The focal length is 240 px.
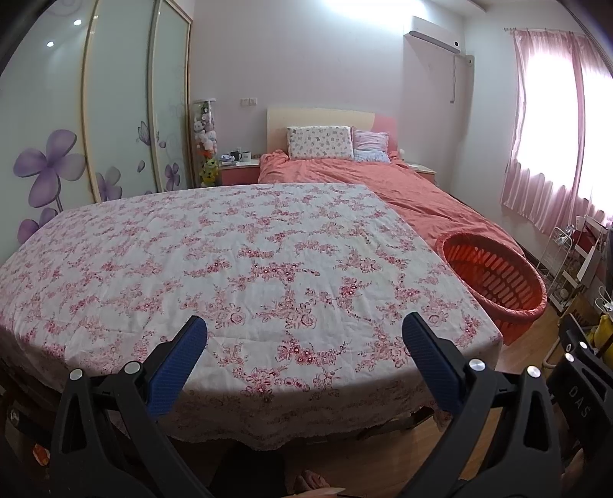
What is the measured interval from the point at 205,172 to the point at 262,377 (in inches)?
98.47

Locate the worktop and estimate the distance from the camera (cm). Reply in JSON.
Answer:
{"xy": [238, 261], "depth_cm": 33.3}

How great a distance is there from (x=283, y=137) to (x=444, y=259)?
2.317 metres

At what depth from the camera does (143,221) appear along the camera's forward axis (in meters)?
0.445

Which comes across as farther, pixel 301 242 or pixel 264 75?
pixel 264 75

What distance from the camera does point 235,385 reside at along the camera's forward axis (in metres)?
0.175

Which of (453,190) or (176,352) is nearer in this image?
(176,352)

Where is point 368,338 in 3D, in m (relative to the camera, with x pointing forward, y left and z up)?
(0.226, -0.065, -0.091)

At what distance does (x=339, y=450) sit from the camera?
615 millimetres

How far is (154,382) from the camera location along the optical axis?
2.39 inches

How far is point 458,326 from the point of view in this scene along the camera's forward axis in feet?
0.760

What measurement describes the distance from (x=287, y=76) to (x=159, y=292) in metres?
2.604

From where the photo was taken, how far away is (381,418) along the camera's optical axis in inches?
8.94

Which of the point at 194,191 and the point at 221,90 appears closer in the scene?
the point at 194,191

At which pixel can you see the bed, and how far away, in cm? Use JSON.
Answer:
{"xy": [383, 184], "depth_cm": 166.5}

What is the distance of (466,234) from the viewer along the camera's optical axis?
45.9cm

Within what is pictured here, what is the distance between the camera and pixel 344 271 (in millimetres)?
322

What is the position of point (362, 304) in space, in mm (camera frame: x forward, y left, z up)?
(268, -67, -64)

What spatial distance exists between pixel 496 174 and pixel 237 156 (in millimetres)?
3032
